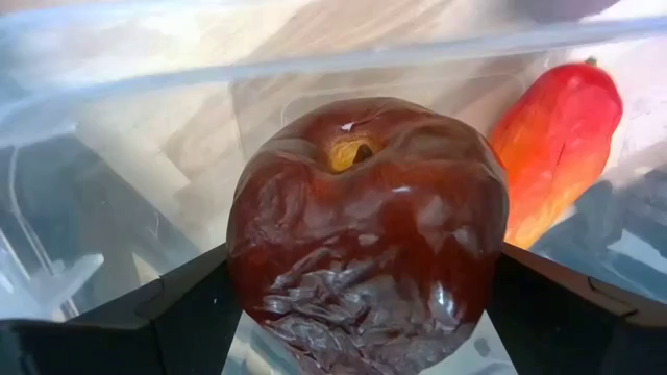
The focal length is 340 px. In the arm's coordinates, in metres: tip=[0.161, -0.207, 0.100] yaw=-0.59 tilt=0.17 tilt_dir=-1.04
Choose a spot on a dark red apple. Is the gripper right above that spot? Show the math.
Dark red apple: at (367, 229)
Where the gripper would land: (367, 250)
Offset right in the image ≈ -0.007 m
Offset up in the image ≈ 0.025 m
Image right, in the arm's axes = (cos(yaw), sin(yaw)) = (cos(-0.59), sin(-0.59)) = (0.831, -0.556)
Image up, in the arm's axes = (-sin(yaw), cos(yaw)) = (0.556, 0.831)
Move = offset right × image right + offset up × image up = -0.007 × (0.831, -0.556) + 0.025 × (0.556, 0.831) = (0.008, 0.025) m
New position = tip + move = (0.161, -0.207) + (0.008, 0.025) = (0.169, -0.182) m
Length of the move = √(0.008² + 0.025²) = 0.026 m
Lined up (within 0.02 m)? 0.026 ≥ 0.02, so no
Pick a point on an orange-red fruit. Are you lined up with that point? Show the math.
Orange-red fruit: at (558, 147)
Where the gripper would land: (367, 250)
Offset right in the image ≈ 0.118 m
Offset up in the image ≈ 0.009 m
Image right, in the arm's axes = (cos(yaw), sin(yaw)) = (cos(-0.59), sin(-0.59)) = (0.831, -0.556)
Image up, in the arm's axes = (-sin(yaw), cos(yaw)) = (0.556, 0.831)
Move = offset right × image right + offset up × image up = 0.118 × (0.831, -0.556) + 0.009 × (0.556, 0.831) = (0.103, -0.058) m
New position = tip + move = (0.161, -0.207) + (0.103, -0.058) = (0.264, -0.265) m
Length of the move = √(0.103² + (-0.058)²) = 0.118 m
Lined up (within 0.02 m)? 0.118 ≥ 0.02, so no
